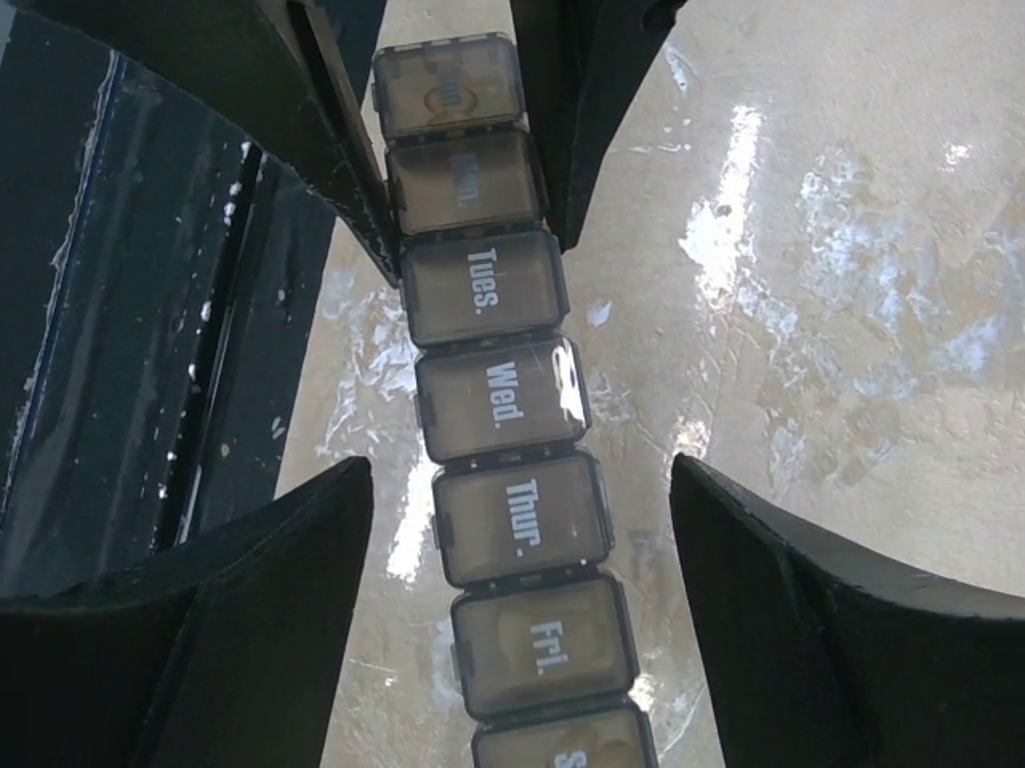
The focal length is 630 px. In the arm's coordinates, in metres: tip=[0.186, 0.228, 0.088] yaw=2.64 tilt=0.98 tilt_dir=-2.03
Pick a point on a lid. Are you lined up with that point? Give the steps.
Lid: pixel (510, 396)
Spot straight below the gripper: (519, 469)
Offset right in the picture ~ -0.002 m
Offset up in the picture ~ 0.017 m
Picture right, in the arm's axes = (cos(yaw), sin(yaw)) = (cos(2.64), sin(2.64)) = (-0.877, 0.481)
Picture up, in the arm's axes = (-sin(yaw), cos(yaw)) = (-0.481, -0.877)
Move = offset right * picture right + offset up * picture up = -0.002 * (-0.877, 0.481) + 0.017 * (-0.481, -0.877) = (-0.006, -0.016) m
New position = tip + move = (0.186, 0.228) + (-0.006, -0.016) = (0.180, 0.212) m
Length of the move = sqrt((-0.006)**2 + (-0.016)**2) = 0.017 m
Lined up (within 0.02 m)? 0.017 < 0.02, so yes
